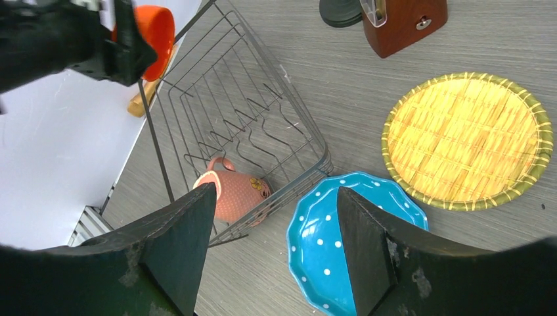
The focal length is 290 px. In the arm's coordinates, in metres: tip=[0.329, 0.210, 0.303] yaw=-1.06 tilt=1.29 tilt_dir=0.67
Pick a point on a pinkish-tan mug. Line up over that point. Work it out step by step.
Pinkish-tan mug: at (242, 190)
Spot straight below the gripper: (381, 236)
Error right in the picture ≈ -0.163 m
Error up in the picture ≈ 0.063 m
Picture right, in the arm's axes = (cos(yaw), sin(yaw)) = (cos(-1.06), sin(-1.06)) = (0.489, -0.872)
Picture up, in the arm's axes = (-sin(yaw), cos(yaw)) = (0.872, 0.489)
Move = error right * picture right + error up * picture up = -0.163 * (0.489, -0.872) + 0.063 * (0.872, 0.489) = (-0.025, 0.173) m
Target = tip + move = (0.329, 0.210) + (-0.025, 0.173) = (0.304, 0.383) m
Distance to move = sqrt((-0.025)^2 + 0.173^2) = 0.175 m
Lined up before the move (within 0.02 m)? 0.175 >= 0.02, so no
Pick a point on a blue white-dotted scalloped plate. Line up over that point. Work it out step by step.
Blue white-dotted scalloped plate: at (316, 251)
Spot straight below the gripper: (381, 236)
Error right in the picture ≈ -0.094 m
Error up in the picture ≈ -0.018 m
Picture right, in the arm's axes = (cos(yaw), sin(yaw)) = (cos(-1.06), sin(-1.06)) = (0.489, -0.872)
Picture up, in the arm's axes = (-sin(yaw), cos(yaw)) = (0.872, 0.489)
Move = error right * picture right + error up * picture up = -0.094 * (0.489, -0.872) + (-0.018) * (0.872, 0.489) = (-0.062, 0.073) m
Target = tip + move = (0.329, 0.210) + (-0.062, 0.073) = (0.267, 0.283) m
Distance to move = sqrt((-0.062)^2 + 0.073^2) = 0.096 m
Lined up before the move (within 0.02 m)? 0.096 >= 0.02, so no
